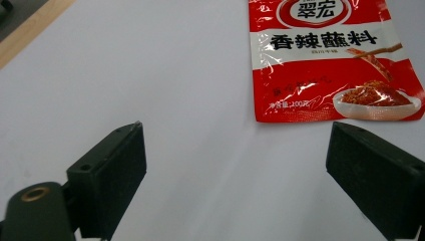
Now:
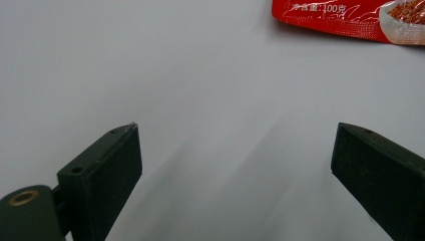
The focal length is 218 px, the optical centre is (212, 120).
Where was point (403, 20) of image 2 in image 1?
[351, 102]
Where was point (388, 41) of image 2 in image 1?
[344, 117]
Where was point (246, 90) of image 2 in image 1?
[247, 180]
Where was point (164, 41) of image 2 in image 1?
[180, 147]
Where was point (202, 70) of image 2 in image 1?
[214, 168]
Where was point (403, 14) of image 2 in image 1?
[350, 98]
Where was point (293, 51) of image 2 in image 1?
[276, 139]
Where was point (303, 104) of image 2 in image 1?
[289, 185]
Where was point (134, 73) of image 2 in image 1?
[166, 180]
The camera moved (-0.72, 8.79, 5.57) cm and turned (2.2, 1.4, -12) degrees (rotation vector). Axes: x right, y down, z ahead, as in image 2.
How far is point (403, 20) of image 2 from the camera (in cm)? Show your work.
Same point in image 1: (351, 102)
Lens distortion: small
Without the rotation = (351, 102) rotated by (-2.2, -1.4, 12) degrees = (343, 139)
Disparity in y = 139 - 20 = 119 px
Pixels from centre = 139 - 120 = 19 px
Depth = (focal length · move down - pixels from centre · move ahead) / disparity = (218 · 8.79 - 19 · 5.57) / 119 = (1916.22 - 105.83) / 119 = 1810.39 / 119 = 15.2 cm
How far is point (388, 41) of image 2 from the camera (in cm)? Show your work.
Same point in image 1: (344, 117)
Lens distortion: small
Without the rotation = (344, 117) rotated by (-2.2, -1.4, 12) degrees = (334, 152)
Disparity in y = 152 - 41 = 111 px
Pixels from centre = 152 - 120 = 32 px
Depth = (focal length · move down - pixels from centre · move ahead) / disparity = (218 · 8.79 - 32 · 5.57) / 111 = (1916.22 - 178.24) / 111 = 1737.98 / 111 = 15.7 cm
